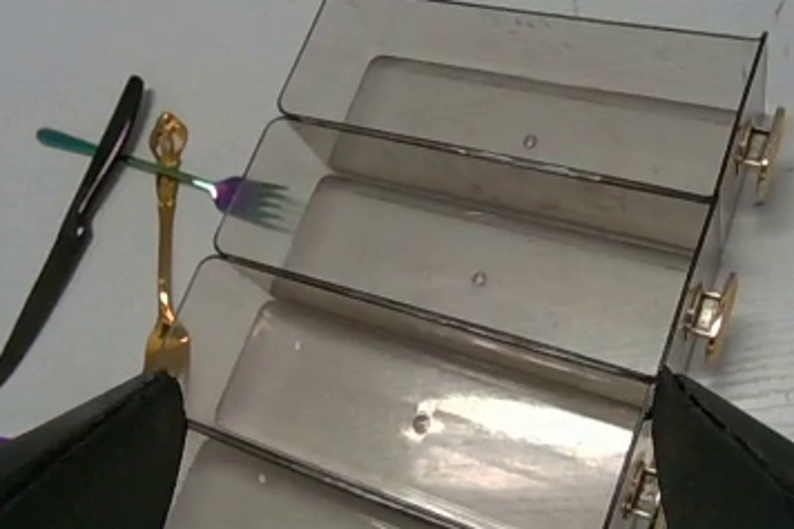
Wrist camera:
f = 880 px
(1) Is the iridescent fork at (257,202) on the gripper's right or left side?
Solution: left
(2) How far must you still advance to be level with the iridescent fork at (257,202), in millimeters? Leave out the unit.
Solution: 274
